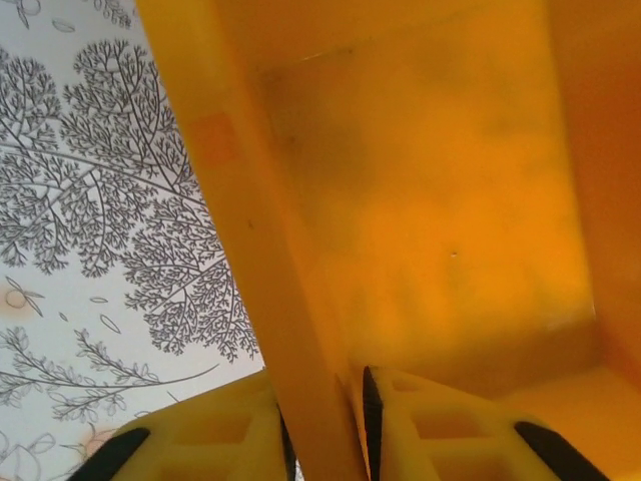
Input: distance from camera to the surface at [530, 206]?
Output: That's 14.2 centimetres.
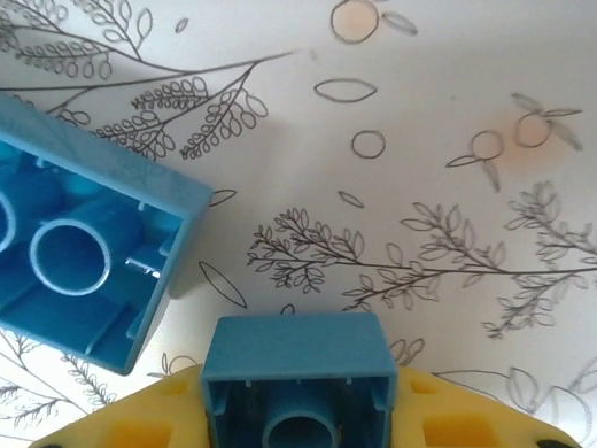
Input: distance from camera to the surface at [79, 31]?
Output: That's 8.1 centimetres.
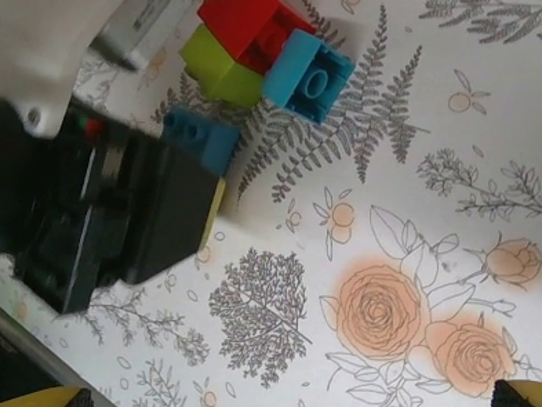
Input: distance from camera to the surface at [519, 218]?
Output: That's 19.4 centimetres.
